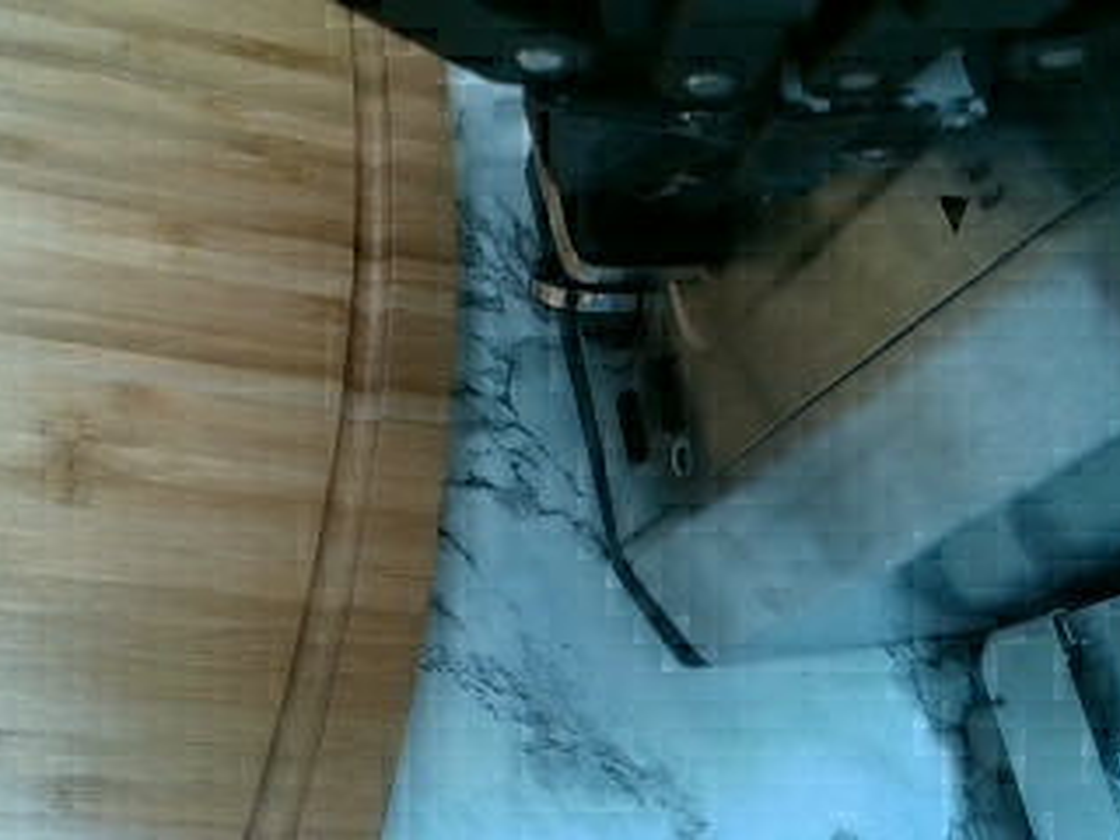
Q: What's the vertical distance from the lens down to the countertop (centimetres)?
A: Approximately 24.1 cm
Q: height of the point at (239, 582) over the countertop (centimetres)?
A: Approximately 1.9 cm
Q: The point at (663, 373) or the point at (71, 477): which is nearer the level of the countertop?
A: The point at (71, 477)
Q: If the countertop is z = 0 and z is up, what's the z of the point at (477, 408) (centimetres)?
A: Approximately 0.0 cm
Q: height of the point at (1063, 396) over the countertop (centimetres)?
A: Approximately 13.9 cm
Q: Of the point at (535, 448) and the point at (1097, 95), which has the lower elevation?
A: The point at (535, 448)
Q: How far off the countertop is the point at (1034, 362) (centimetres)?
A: Approximately 14.0 cm
